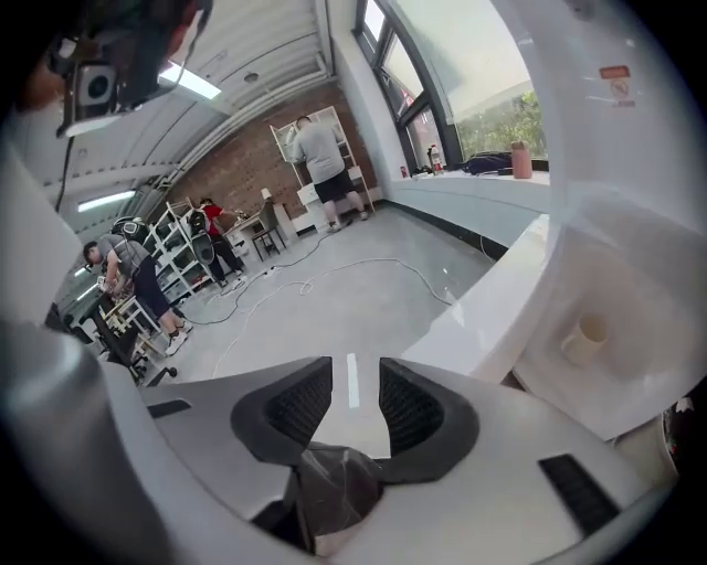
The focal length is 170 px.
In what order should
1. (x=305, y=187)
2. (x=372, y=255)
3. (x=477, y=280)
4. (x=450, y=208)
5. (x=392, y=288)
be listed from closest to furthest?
(x=477, y=280), (x=392, y=288), (x=450, y=208), (x=372, y=255), (x=305, y=187)

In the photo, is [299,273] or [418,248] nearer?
[418,248]

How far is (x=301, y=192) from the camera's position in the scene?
7.509ft

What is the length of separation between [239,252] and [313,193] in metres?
1.856

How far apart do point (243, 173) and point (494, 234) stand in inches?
155.12

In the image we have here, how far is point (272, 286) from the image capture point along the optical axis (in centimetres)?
146.2

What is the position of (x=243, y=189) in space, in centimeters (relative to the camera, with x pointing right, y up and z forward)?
(-224.2, 181.0, 280.0)

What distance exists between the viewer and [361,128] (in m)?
2.173

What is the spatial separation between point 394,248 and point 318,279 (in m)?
0.601

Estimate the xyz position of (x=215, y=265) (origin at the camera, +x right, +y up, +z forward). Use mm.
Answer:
(-2295, 217, 2319)

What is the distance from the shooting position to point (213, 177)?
2.569m

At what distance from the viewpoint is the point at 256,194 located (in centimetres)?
289.1

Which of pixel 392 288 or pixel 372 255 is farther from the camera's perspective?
pixel 372 255

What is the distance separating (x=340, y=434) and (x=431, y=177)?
148.2 cm

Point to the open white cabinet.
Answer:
[641,277]

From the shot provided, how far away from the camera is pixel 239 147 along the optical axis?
2.350m

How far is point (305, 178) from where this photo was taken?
266.2 centimetres

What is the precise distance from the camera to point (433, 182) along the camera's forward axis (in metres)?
1.010
